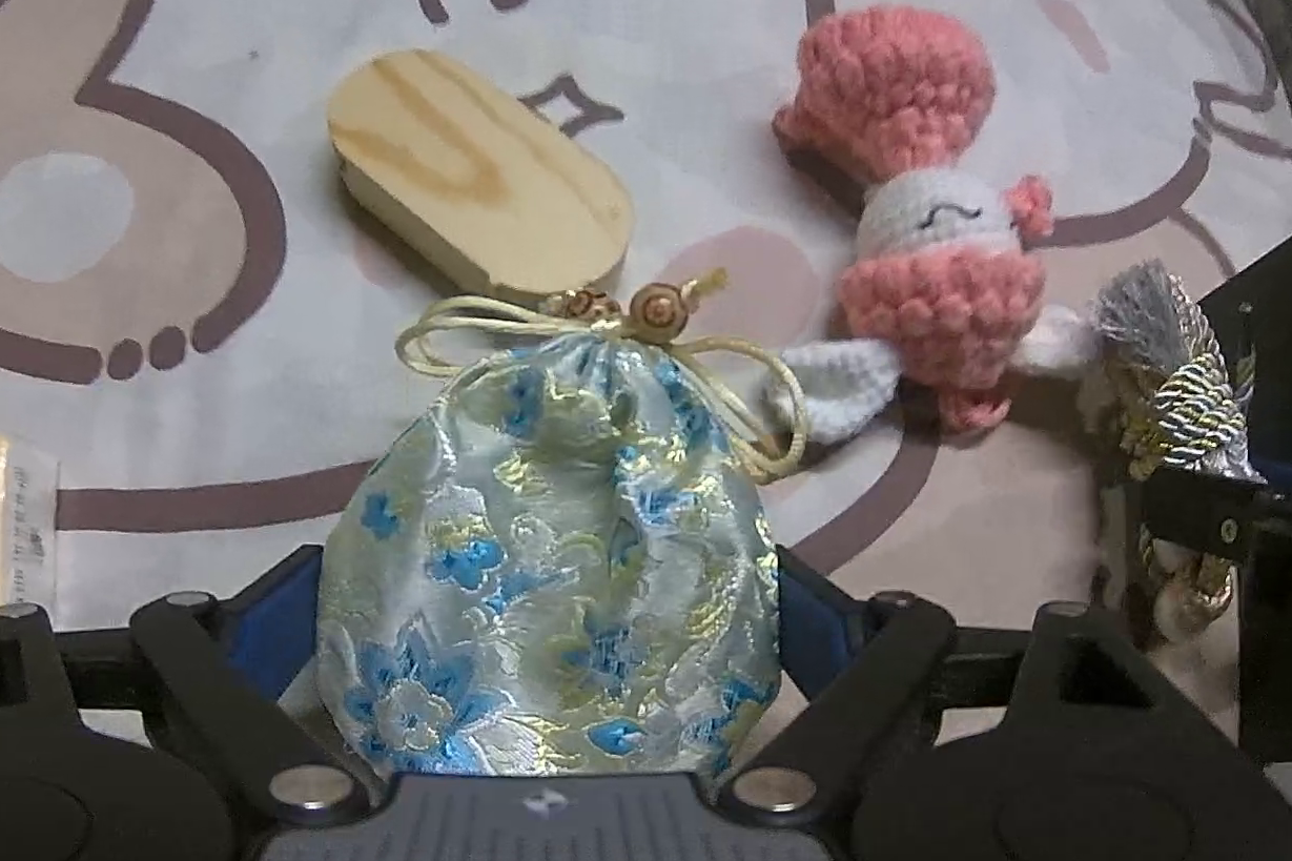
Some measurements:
If the wooden oval block seen at (476, 188) were picked up and set down right beside the drawstring pouch, would it have moved mostly toward the camera or away from the camera?

Toward the camera.

If the rule is 'grab the wooden oval block seen at (476, 188) unless it is closer to the camera than the drawstring pouch', should the wooden oval block seen at (476, 188) be grabbed?

Yes.

Taking image rows numbered from the top, is the row of the wooden oval block seen at (476, 188) minus the row of the drawstring pouch negative or positive?

Negative.

